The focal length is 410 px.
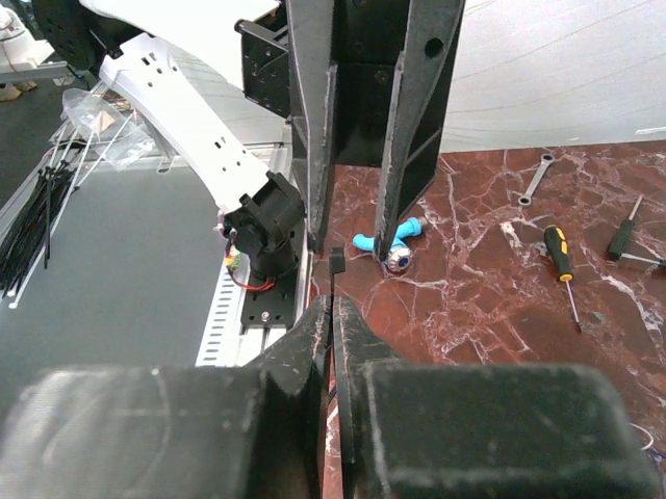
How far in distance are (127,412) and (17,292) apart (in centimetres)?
75.0

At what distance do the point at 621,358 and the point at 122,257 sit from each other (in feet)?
2.278

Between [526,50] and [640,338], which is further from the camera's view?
[526,50]

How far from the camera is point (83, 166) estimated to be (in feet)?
2.706

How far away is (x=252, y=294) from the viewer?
556 millimetres

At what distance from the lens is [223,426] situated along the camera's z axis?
3.4cm

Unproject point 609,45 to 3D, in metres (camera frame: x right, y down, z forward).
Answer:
(0.426, -0.323, 0.630)

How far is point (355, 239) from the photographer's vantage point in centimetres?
59.4

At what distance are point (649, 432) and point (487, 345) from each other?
0.559 feet

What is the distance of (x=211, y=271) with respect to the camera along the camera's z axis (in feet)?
1.967

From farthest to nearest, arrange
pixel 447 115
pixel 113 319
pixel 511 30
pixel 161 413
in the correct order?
pixel 447 115
pixel 511 30
pixel 113 319
pixel 161 413

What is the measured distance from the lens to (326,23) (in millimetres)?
161

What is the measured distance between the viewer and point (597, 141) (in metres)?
0.760

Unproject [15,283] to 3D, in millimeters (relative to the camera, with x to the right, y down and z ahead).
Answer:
(-500, 48, 630)

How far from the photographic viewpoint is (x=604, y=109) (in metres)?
0.711

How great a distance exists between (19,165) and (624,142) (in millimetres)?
1207

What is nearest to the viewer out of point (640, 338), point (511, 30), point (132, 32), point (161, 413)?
point (161, 413)

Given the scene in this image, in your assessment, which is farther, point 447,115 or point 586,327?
point 447,115

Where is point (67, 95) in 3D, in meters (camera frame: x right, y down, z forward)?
(-0.554, -0.325, 0.833)

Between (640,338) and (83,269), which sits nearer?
(640,338)

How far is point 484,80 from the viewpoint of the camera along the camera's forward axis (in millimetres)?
681

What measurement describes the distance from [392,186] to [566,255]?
468mm

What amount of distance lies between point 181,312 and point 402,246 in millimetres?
314
